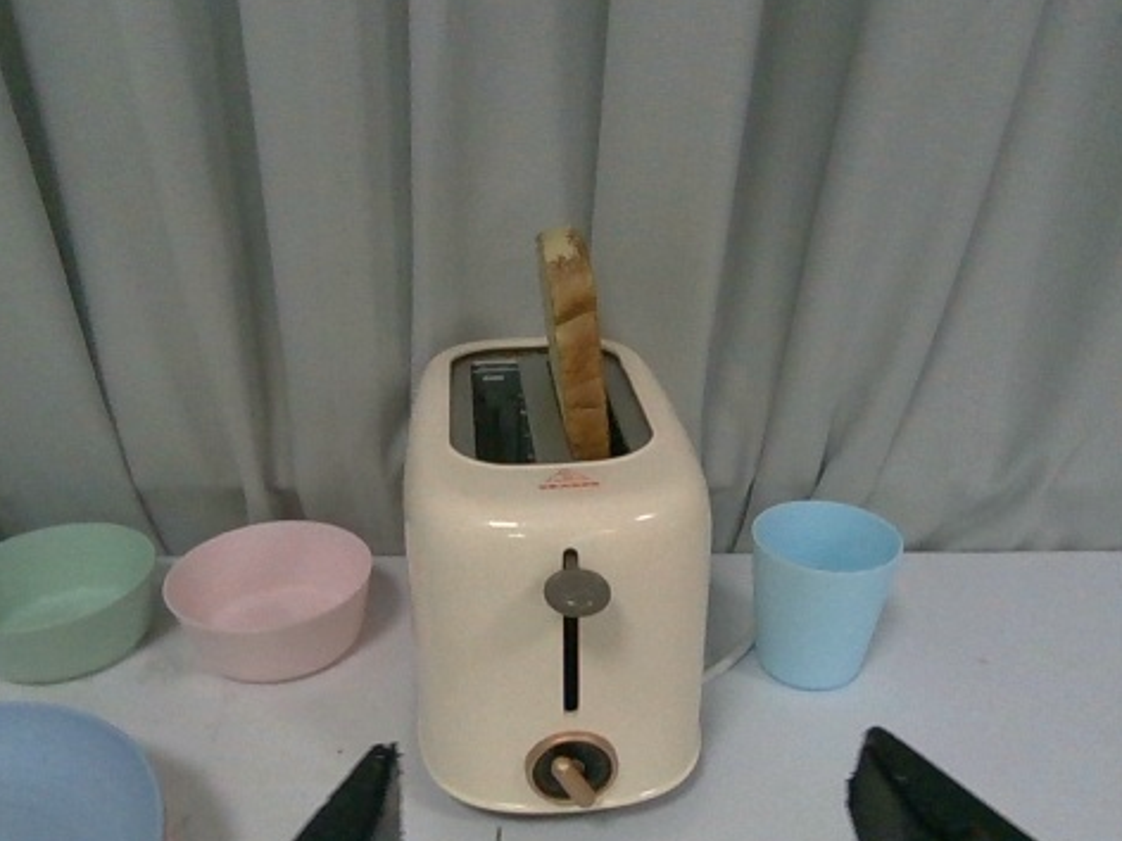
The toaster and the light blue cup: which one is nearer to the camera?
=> the toaster
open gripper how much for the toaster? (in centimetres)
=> around 12.0cm
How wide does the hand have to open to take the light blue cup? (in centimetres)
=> around 6.5cm
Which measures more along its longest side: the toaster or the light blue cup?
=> the toaster
